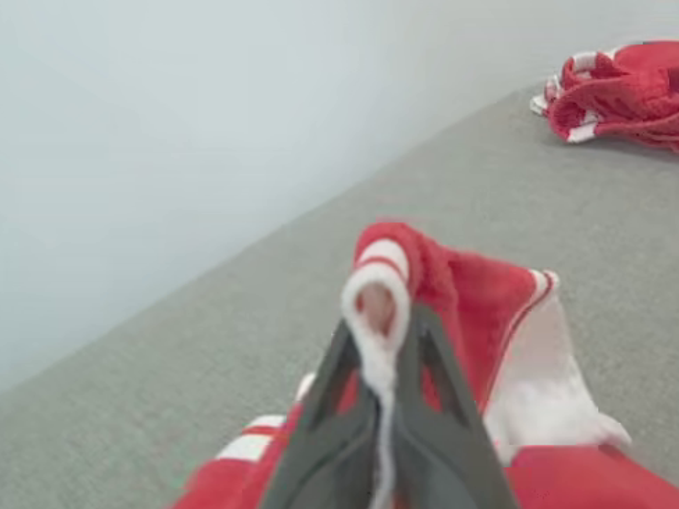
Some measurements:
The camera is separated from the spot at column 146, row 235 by 57 cm.
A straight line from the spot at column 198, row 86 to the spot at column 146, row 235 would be 13 cm long.
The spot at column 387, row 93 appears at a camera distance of 70 cm.
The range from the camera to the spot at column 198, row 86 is 56 cm.
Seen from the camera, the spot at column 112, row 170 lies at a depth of 53 cm.
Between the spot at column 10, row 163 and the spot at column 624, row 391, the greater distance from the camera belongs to the spot at column 10, row 163.
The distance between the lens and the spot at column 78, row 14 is 48 cm.
